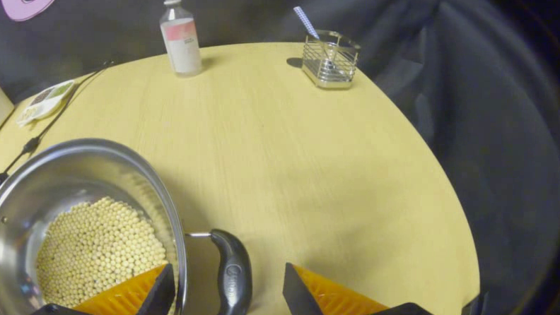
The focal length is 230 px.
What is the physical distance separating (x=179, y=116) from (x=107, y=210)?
0.175m

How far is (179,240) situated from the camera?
12.1cm

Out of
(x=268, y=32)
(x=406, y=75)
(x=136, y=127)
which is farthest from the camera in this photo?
(x=406, y=75)

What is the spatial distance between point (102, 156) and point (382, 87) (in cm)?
83.1

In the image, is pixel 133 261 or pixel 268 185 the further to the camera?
pixel 268 185

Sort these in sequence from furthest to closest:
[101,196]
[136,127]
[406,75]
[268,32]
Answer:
[406,75], [268,32], [136,127], [101,196]

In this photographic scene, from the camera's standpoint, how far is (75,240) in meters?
0.147

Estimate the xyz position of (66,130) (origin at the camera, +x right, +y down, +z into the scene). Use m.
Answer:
(-0.347, -0.065, 0.253)

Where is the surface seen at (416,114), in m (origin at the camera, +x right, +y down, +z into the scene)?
(0.539, -0.199, 0.765)

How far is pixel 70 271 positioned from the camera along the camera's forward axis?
123 mm

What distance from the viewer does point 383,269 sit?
18.3cm

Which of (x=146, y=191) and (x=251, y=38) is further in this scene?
(x=251, y=38)

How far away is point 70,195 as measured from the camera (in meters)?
0.167

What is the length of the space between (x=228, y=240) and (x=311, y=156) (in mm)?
166

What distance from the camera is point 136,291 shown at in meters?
0.083

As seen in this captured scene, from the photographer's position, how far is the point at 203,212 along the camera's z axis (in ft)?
0.657

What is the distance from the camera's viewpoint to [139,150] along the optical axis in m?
0.241

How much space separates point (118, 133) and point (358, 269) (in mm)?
346

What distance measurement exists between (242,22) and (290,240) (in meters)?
0.555

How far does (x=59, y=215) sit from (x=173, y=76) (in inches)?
13.25

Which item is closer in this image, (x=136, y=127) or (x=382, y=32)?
(x=136, y=127)

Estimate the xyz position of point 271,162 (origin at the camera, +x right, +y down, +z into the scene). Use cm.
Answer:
(-1.0, 0.7, 25.4)

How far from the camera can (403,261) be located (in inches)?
7.46
